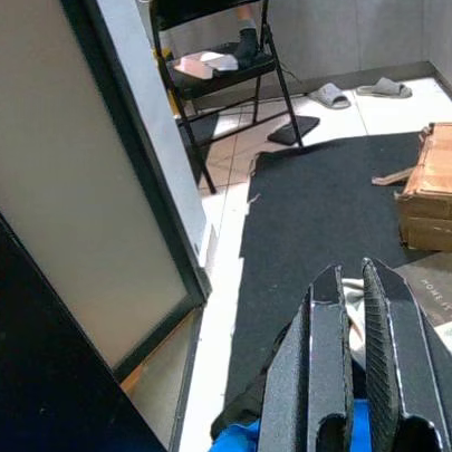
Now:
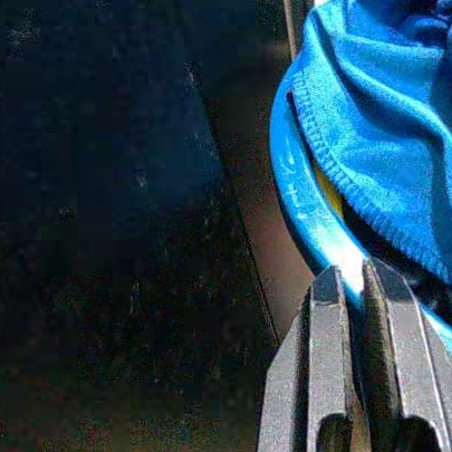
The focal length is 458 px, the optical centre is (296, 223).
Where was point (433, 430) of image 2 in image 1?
on the gripper
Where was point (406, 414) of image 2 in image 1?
on the gripper
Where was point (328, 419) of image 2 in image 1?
on the gripper
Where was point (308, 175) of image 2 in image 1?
out of view
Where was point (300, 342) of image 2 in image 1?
on the gripper
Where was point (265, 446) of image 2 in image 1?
on the gripper
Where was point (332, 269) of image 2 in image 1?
on the gripper
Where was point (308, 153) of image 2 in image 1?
out of view
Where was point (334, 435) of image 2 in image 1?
on the gripper
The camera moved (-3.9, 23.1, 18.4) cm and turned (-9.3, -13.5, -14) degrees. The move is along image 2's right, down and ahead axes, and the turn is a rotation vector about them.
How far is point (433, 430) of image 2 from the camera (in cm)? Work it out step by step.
In image 1: it moves with the camera, so can't triangulate
Estimated depth ≈ 6.5 cm
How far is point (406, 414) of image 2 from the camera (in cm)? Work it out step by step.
In image 1: it moves with the camera, so can't triangulate
Estimated depth ≈ 6.6 cm
